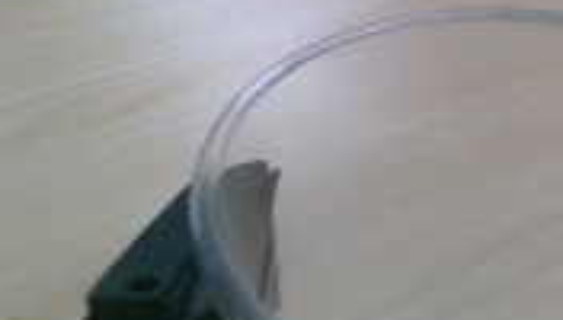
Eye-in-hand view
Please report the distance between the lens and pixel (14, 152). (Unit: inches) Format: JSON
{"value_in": 9.7}
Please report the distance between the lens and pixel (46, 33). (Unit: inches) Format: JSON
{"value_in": 11.7}
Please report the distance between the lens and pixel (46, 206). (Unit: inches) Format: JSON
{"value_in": 9.0}
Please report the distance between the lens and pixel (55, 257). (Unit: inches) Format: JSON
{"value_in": 8.4}
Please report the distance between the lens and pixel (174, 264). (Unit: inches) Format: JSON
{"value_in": 3.0}
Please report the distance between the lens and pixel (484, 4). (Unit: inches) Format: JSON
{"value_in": 12.4}
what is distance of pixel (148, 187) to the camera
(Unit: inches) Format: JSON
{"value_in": 9.2}
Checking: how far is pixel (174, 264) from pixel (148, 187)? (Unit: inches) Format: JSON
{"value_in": 6.2}
